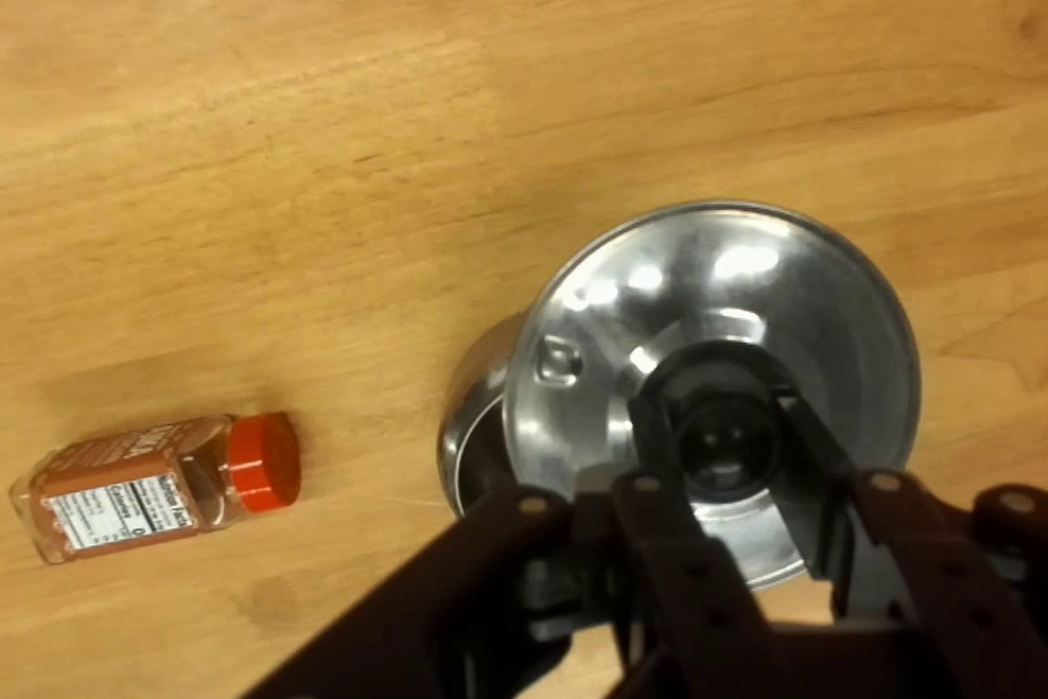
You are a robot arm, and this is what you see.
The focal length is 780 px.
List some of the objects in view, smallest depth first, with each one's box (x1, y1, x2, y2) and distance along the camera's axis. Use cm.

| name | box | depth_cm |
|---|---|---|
| stainless steel pot | [438, 314, 525, 515] | 30.3 |
| spice bottle | [10, 413, 300, 563] | 32.6 |

